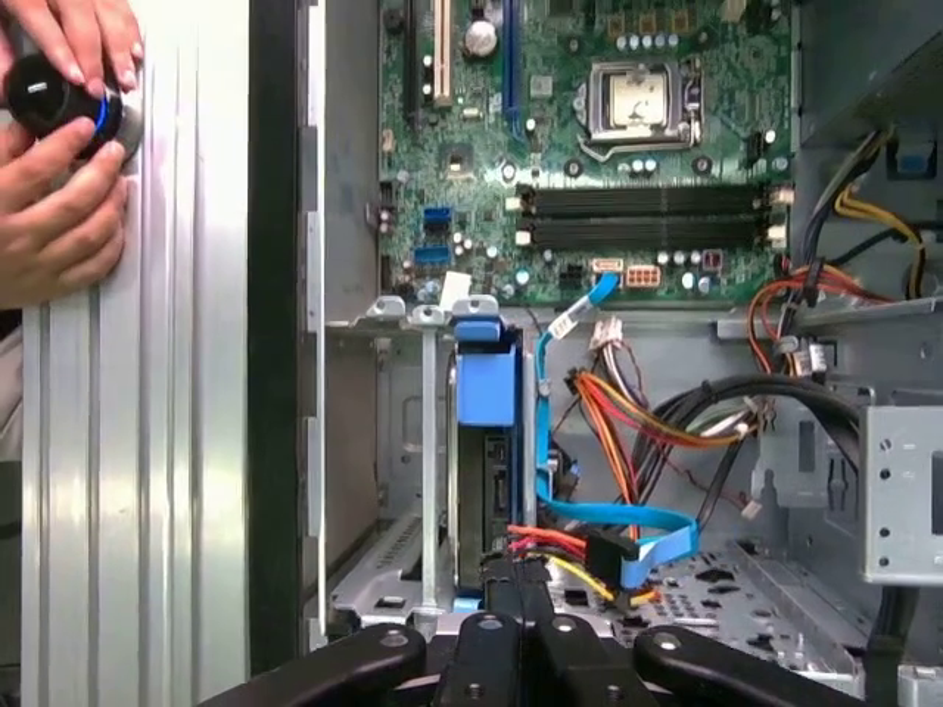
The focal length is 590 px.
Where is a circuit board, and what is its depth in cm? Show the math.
Position in the image: (637, 106)
Edges: (380, 153), (790, 153)
Apparent size = 790 - 380 = 410 px
Real size: about 25.0 cm
Depth = focal length * real size / apparent size = 590 * 25.0 / 410 = 36.0 cm
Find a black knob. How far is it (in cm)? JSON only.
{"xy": [44, 102], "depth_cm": 37.6}
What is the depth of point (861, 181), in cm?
34.5
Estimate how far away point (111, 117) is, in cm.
39.2
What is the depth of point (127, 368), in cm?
41.5
